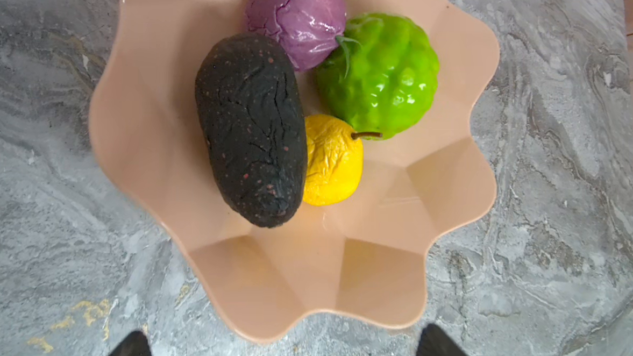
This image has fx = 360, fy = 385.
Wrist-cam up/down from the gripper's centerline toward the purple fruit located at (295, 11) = up
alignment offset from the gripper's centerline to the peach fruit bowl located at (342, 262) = right by 3.8 cm; down by 7.2 cm
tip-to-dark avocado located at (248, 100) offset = left by 1.4 cm; up by 2.8 cm; forward by 9.6 cm
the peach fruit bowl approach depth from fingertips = 10.4 cm
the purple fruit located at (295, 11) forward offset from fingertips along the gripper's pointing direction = 13.8 cm
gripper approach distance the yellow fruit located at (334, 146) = 11.5 cm
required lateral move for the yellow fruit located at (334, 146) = right
